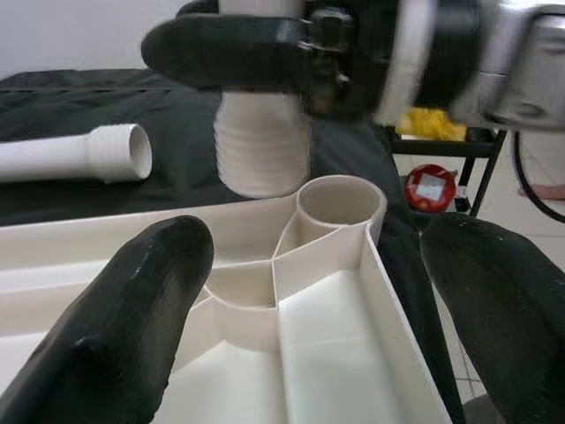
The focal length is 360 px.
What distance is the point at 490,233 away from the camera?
0.079 m

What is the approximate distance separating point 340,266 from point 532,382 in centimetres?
14.5

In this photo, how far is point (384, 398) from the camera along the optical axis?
5.85 inches

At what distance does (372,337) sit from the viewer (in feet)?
0.568

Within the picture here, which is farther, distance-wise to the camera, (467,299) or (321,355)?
(321,355)

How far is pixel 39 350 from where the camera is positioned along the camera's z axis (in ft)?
0.181

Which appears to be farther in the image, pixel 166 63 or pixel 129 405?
pixel 166 63

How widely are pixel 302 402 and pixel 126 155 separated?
0.244 meters

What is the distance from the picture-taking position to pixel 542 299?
61 millimetres

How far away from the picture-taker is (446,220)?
0.093 metres

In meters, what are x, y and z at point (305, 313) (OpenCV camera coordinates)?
(0.010, 0.054, 0.188)

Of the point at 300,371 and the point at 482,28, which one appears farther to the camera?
the point at 300,371

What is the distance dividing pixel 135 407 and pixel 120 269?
0.079ft

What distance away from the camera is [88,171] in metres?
0.304

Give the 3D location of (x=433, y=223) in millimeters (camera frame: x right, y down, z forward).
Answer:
(41, 4, 98)

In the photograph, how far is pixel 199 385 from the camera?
16.5 cm

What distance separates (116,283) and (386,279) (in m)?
0.145

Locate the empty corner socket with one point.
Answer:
[340,199]
